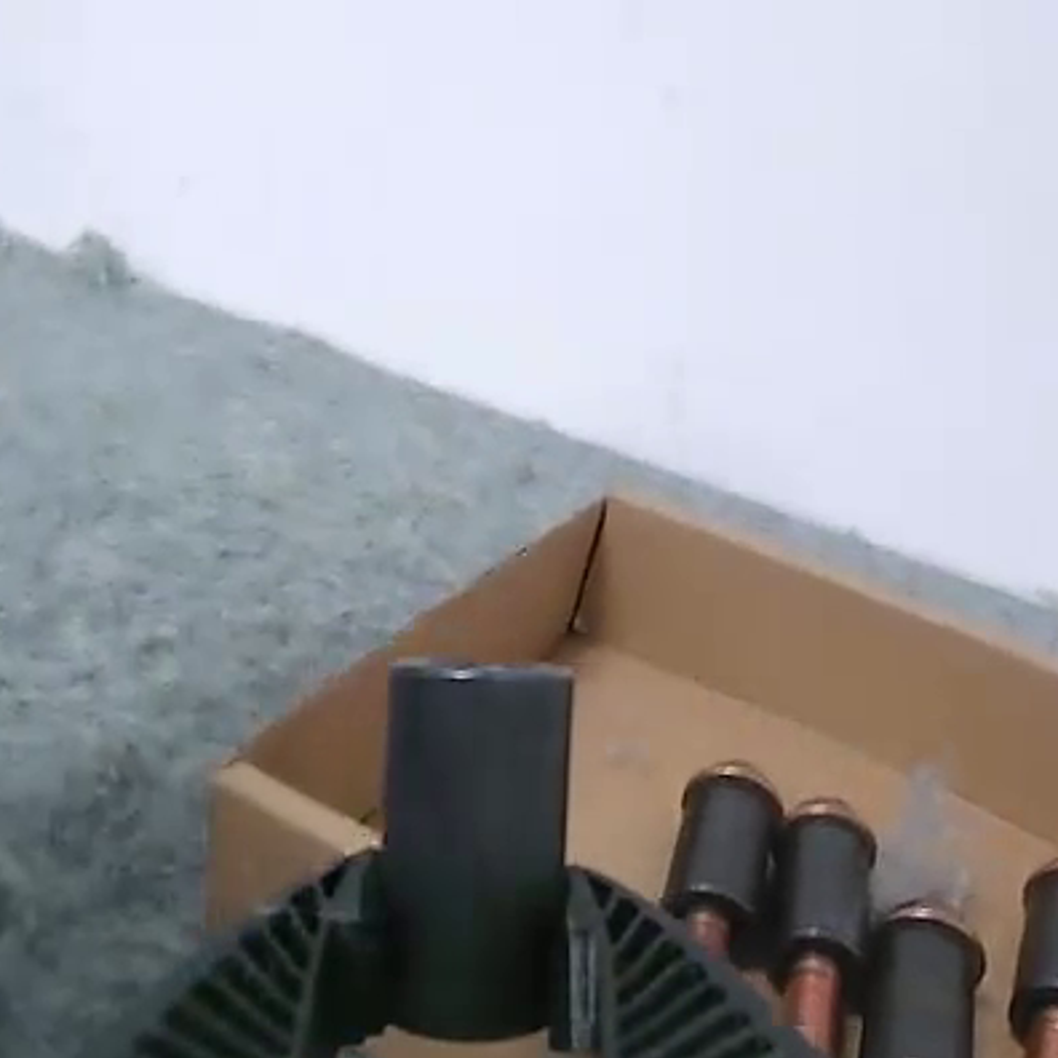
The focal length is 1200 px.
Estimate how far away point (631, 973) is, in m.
0.103
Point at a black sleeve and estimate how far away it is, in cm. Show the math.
Pixel: (476, 842)
Opposite edges: (469, 1041), (476, 667)
Span in pixels = √((476 - 469)² + (1041 - 667)²) = 374 px
Physical span ≈ 3.6 cm
Distance = focal length × physical span / span in pixels = 1200 × 3.6 / 374 = 11.6 cm
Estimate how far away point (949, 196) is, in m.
0.379
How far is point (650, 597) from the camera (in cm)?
29.6
